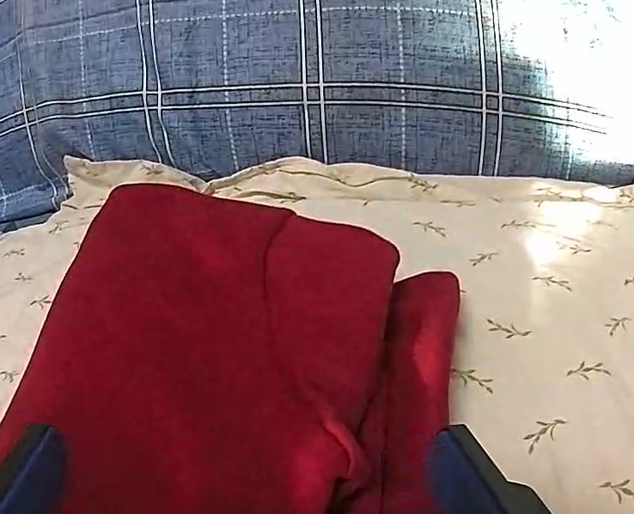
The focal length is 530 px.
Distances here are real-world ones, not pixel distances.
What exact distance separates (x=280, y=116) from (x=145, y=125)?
0.142 meters

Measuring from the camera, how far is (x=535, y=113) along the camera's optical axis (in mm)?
464

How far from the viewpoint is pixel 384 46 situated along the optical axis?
487 millimetres

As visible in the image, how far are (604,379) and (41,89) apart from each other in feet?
1.942

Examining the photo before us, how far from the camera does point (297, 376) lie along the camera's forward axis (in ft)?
0.771

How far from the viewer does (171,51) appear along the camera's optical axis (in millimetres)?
504

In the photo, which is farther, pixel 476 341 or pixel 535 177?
pixel 535 177

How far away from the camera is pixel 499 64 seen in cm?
46.1

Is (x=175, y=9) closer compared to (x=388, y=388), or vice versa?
(x=388, y=388)

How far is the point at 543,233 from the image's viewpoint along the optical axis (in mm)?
384

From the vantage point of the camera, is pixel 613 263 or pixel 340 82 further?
pixel 340 82

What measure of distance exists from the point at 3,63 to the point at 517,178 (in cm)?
57.3

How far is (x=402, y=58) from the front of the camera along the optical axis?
487 millimetres

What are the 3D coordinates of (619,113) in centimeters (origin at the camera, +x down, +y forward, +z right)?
(-13.8, 44.3, 29.6)

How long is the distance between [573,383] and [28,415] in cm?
28.0

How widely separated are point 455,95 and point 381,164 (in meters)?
0.103

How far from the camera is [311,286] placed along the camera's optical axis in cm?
27.4

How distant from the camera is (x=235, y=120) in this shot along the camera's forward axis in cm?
51.9

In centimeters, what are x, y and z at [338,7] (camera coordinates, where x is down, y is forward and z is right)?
(-24.4, 48.4, 2.8)

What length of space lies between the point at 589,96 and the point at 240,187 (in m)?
0.350

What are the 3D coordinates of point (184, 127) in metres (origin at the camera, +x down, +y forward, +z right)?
(-0.134, 0.524, -0.133)
